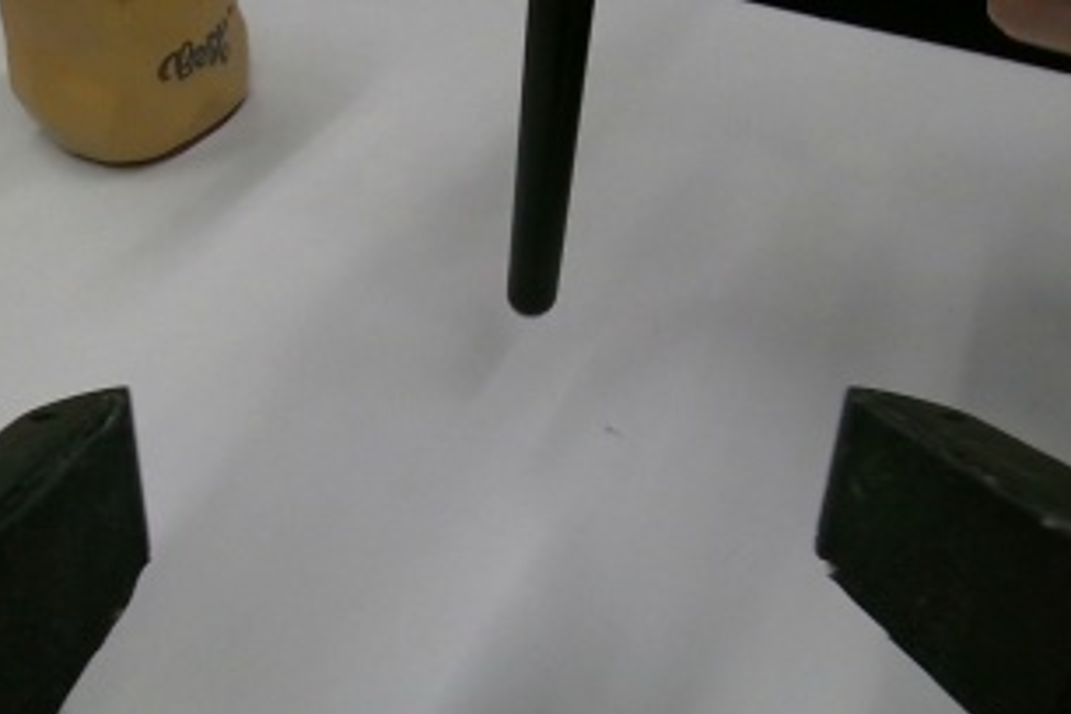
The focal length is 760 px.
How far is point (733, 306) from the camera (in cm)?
24.1
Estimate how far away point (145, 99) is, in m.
0.251
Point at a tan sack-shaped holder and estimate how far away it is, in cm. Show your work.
Position in the image: (127, 68)
Edges: (12, 82), (246, 82)
Apparent size = 246 - 12 = 234 px
Actual size ≈ 7.9 cm
Depth = focal length · actual size / apparent size = 760 · 7.9 / 234 = 25.7 cm
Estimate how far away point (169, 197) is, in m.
0.261
